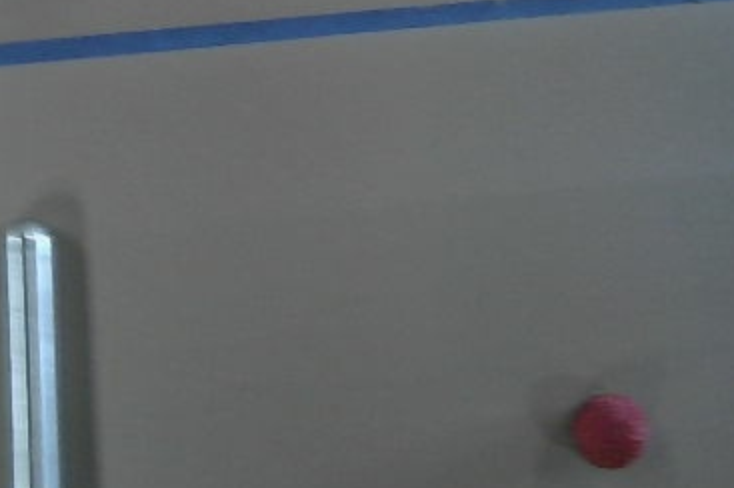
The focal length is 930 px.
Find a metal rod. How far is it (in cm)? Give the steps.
Location: (31, 323)
Opposite edges: (11, 434), (59, 433)
Size in pixels = sqrt((59 - 11)**2 + (434 - 433)**2) = 48 px
True size ~ 2.0 cm
Depth = focal length * true size / size in pixels = 930 * 2.0 / 48 = 38.8 cm
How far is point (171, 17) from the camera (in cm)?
39.8
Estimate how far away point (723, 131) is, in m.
0.409
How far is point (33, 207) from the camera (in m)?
0.393
